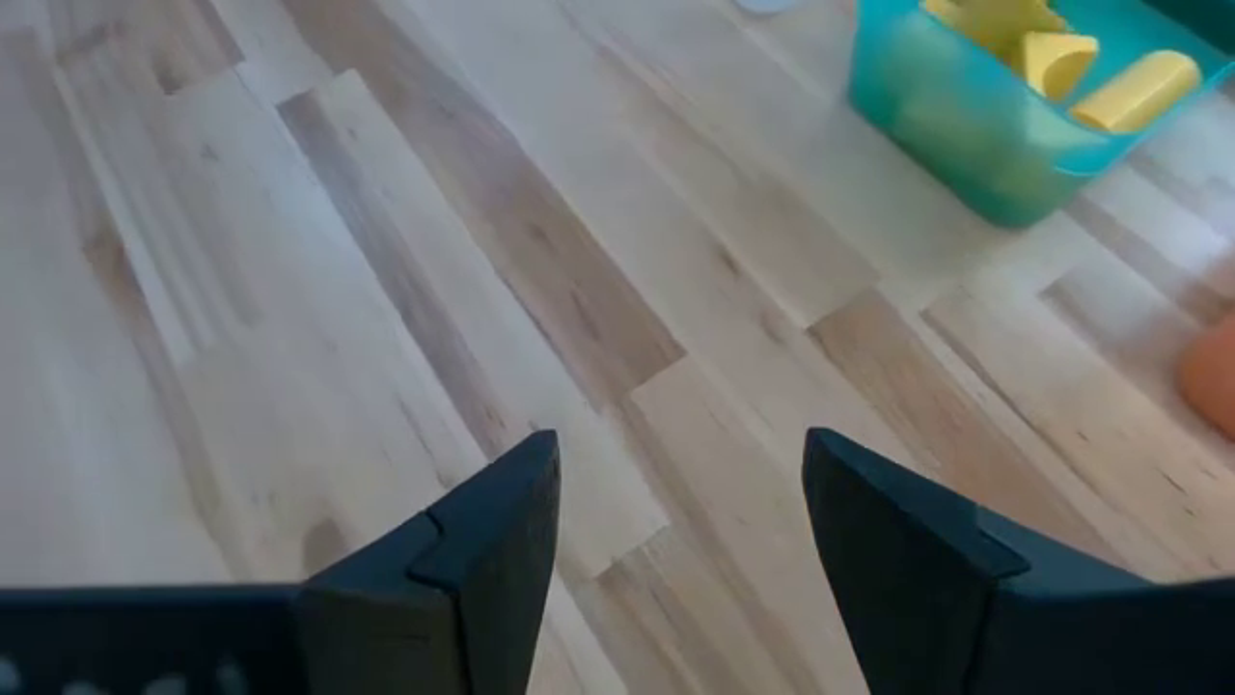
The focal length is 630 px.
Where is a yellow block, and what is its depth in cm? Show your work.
Location: (1154, 83)
Edges: (1121, 72), (1155, 119)
Size in the image = sqrt((1155 - 1121)^2 + (119 - 72)^2) = 58 px
Actual size: about 2.6 cm
Distance from the camera = focal length * actual size / size in the image = 630 * 2.6 / 58 = 28.2 cm
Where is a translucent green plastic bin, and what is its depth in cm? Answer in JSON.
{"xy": [996, 141], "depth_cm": 24.4}
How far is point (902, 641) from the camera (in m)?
0.07
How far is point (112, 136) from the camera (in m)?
0.31
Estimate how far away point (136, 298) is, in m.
0.27
